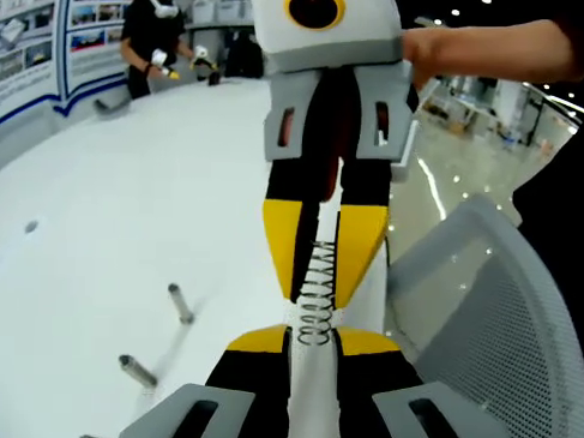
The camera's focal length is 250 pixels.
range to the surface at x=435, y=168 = 273.1 centimetres
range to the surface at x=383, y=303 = 28.3 centimetres
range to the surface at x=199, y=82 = 144.2 centimetres
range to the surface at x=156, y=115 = 78.8 centimetres
